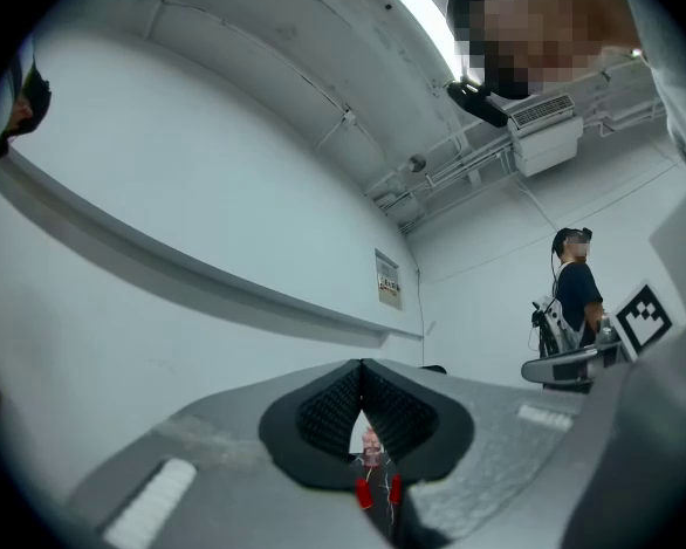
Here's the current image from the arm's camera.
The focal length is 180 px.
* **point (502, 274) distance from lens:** 1.424 metres.
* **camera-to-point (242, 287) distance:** 0.777 metres.
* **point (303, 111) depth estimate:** 1.272 metres.
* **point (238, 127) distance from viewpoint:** 0.901 metres.
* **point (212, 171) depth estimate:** 0.705 metres.
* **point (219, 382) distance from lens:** 0.598 metres.
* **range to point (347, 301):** 1.108 metres.
